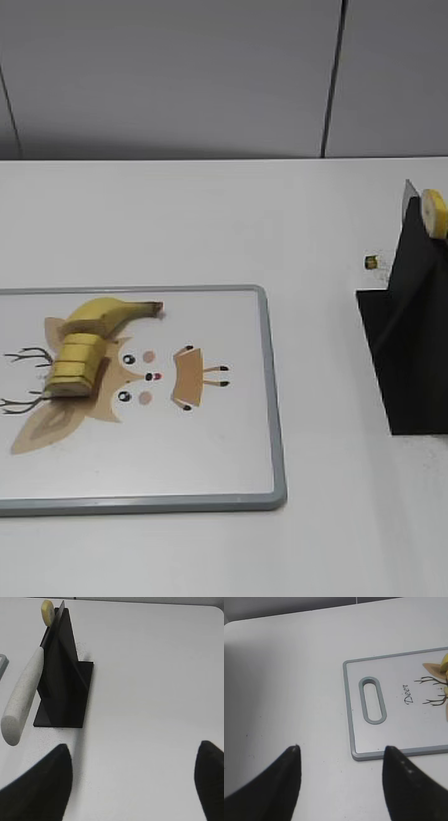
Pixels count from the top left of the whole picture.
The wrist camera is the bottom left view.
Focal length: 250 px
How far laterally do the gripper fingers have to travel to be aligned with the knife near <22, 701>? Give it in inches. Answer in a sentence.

I need to move sideways to line up with the knife near <22, 701>, and the move is 4.3 in to the left.

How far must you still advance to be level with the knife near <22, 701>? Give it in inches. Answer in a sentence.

Projected onto the approach axis, the distance from the fingertips to the knife near <22, 701> comes to 5.3 in.

